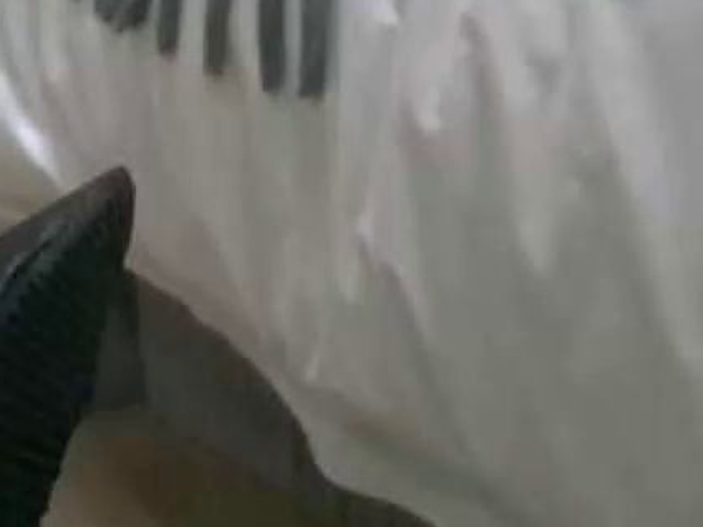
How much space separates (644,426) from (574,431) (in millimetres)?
33

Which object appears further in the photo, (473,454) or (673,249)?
(473,454)

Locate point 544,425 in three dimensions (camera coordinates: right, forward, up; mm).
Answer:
(85, 352, -52)

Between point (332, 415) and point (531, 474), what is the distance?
0.15 metres

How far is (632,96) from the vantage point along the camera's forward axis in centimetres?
30.6

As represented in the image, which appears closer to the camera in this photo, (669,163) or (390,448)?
(669,163)

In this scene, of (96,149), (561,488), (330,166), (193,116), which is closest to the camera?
(561,488)

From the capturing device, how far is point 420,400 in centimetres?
40.7

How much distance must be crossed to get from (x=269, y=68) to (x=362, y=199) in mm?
98

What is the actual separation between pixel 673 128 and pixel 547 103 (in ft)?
0.18

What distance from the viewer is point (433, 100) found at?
14.75 inches

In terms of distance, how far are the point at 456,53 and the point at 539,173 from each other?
0.197ft

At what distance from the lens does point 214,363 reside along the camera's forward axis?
0.86m

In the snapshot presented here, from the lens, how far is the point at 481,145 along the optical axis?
0.36 metres

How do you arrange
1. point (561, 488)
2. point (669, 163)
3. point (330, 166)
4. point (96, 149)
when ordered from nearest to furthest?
point (669, 163)
point (561, 488)
point (330, 166)
point (96, 149)

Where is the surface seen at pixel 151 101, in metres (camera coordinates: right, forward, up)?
(-0.140, 0.585, 0.087)

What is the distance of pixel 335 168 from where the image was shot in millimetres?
435

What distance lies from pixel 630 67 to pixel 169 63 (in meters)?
0.35

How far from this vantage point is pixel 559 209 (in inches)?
13.03

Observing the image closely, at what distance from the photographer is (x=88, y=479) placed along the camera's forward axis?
86.2 cm

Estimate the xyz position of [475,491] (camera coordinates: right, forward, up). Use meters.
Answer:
(0.062, 0.402, -0.083)

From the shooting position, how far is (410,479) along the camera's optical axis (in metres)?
0.44

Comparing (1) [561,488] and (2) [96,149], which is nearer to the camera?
(1) [561,488]
